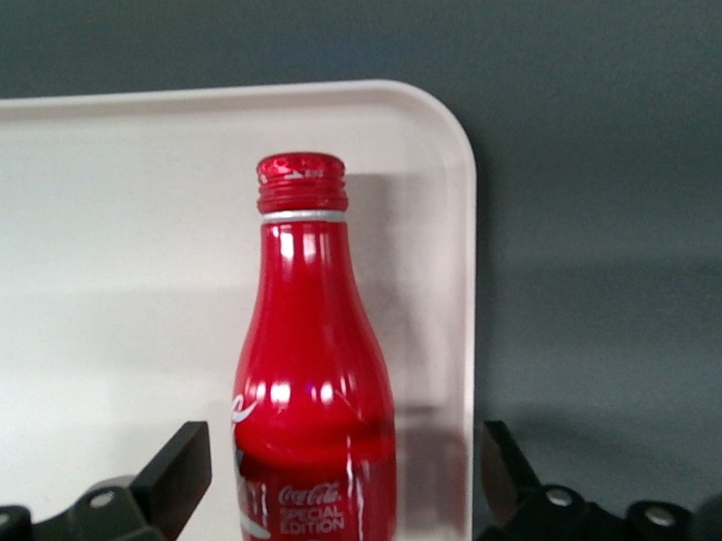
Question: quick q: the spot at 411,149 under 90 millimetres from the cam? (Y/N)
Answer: N

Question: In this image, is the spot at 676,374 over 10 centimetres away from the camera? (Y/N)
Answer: Y

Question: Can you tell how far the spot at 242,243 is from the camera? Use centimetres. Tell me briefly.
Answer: The z-distance from the camera to the spot at 242,243 is 18.6 centimetres.

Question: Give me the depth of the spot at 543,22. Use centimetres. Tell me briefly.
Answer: From where the picture was taken, the spot at 543,22 is about 16.8 centimetres away.

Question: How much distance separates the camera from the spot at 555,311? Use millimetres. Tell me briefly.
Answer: The z-distance from the camera to the spot at 555,311 is 171 millimetres.

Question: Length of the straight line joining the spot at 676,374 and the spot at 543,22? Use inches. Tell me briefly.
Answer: The real-world distance between the spot at 676,374 and the spot at 543,22 is approximately 5.5 inches.

